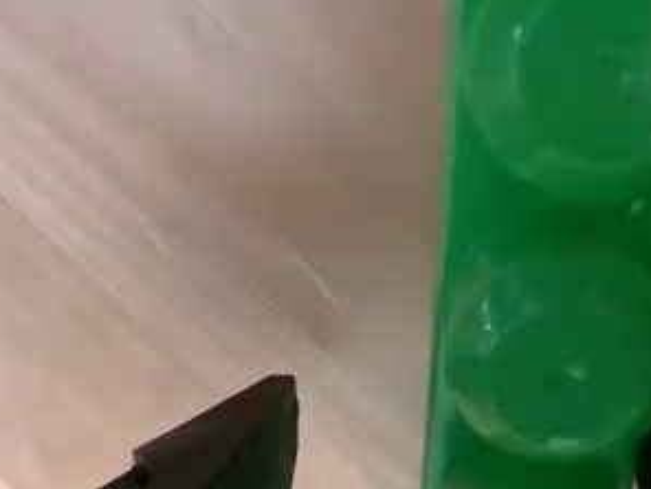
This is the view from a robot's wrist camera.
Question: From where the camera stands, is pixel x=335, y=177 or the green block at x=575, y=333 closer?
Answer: In the comparison between pixel x=335, y=177 and the green block at x=575, y=333, the closer to the camera is the green block at x=575, y=333.

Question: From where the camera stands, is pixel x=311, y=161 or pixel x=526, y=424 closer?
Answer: In the comparison between pixel x=311, y=161 and pixel x=526, y=424, the closer to the camera is pixel x=526, y=424.

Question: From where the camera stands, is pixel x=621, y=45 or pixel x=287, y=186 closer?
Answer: In the comparison between pixel x=621, y=45 and pixel x=287, y=186, the closer to the camera is pixel x=621, y=45.

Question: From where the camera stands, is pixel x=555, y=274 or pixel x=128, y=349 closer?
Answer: In the comparison between pixel x=555, y=274 and pixel x=128, y=349, the closer to the camera is pixel x=555, y=274.

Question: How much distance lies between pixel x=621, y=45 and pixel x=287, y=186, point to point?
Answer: As the crow flies, pixel x=621, y=45 to pixel x=287, y=186 is 6.1 cm.

